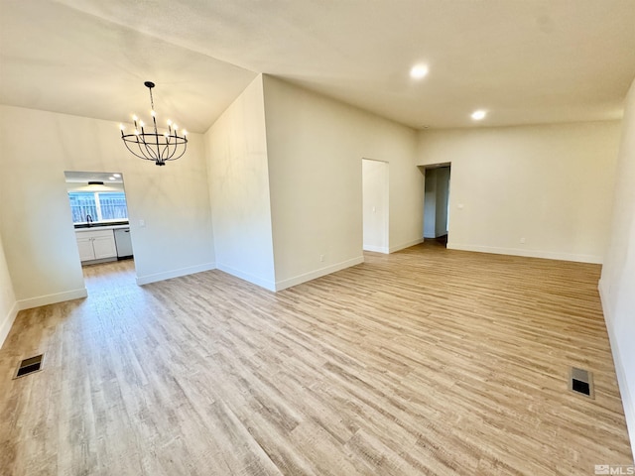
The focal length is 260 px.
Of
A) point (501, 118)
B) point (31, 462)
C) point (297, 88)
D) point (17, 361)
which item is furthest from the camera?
point (501, 118)

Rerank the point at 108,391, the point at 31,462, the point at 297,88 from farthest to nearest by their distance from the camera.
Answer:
the point at 297,88 > the point at 108,391 > the point at 31,462

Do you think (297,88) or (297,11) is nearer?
(297,11)

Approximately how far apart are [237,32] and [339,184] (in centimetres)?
281

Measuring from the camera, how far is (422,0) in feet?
6.59

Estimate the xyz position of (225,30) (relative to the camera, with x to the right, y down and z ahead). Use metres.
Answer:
(-0.91, -2.05, 2.57)

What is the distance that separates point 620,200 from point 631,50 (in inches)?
62.1

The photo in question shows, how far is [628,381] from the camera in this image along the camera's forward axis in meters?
1.70

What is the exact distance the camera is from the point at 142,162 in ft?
15.0

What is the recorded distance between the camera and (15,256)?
364 centimetres

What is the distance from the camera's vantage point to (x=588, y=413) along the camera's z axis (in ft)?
5.56

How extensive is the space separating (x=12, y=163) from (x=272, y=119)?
3571mm

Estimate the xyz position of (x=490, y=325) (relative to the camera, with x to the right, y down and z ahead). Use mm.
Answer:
(1896, 961, 2844)

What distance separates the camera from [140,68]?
3164 mm

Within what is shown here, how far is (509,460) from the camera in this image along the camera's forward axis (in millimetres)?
1402

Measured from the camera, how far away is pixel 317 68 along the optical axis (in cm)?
334

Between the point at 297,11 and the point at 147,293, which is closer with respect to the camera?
the point at 297,11

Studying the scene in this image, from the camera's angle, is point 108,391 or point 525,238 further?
point 525,238

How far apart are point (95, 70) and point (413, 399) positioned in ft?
15.6

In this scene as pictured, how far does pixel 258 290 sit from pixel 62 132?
3.74m

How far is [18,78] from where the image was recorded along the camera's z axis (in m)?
3.02

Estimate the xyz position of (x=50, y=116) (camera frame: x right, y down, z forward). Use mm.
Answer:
(-3861, -1755, 3750)

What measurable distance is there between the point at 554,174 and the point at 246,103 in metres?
6.23
